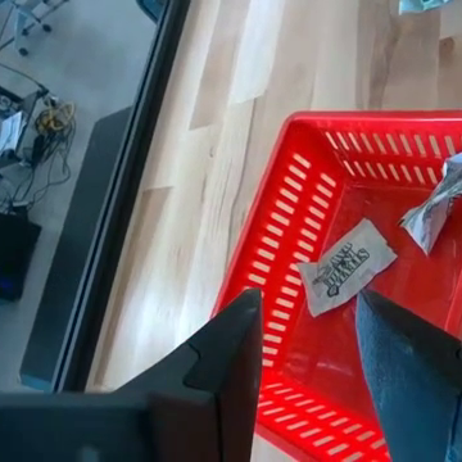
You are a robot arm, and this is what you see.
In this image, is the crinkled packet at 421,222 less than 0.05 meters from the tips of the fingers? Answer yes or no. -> no
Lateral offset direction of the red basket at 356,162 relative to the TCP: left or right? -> right
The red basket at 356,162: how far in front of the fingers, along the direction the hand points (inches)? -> 5.3 inches
